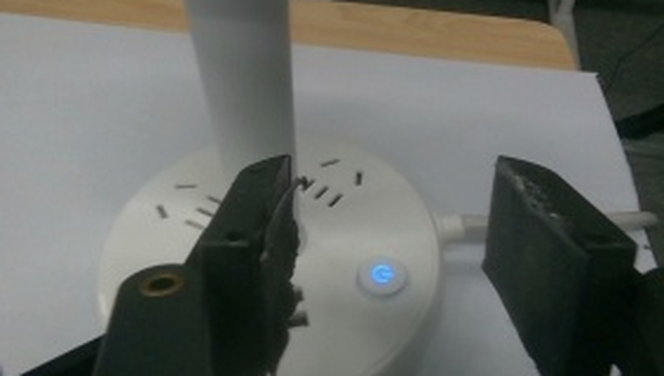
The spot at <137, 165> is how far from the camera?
The depth is 24 centimeters.

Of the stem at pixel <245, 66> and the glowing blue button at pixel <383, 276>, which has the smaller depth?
The closer one is the stem.

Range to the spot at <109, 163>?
The camera is 25 centimeters from the spot at <109, 163>.

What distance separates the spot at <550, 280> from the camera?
That's 8 centimeters.

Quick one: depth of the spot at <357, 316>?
The camera is 16 centimeters from the spot at <357, 316>.

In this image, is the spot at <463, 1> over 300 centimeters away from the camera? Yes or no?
no

